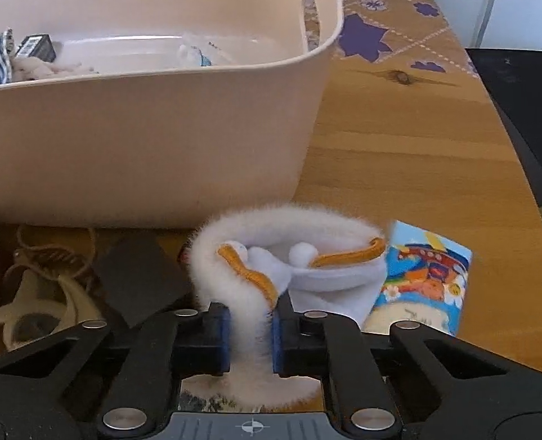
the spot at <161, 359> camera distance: 73 millimeters
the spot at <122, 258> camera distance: 177 millimeters
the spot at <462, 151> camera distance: 270 millimeters
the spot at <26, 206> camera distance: 182 millimeters
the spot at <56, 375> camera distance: 64 millimeters
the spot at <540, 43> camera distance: 478 millimeters
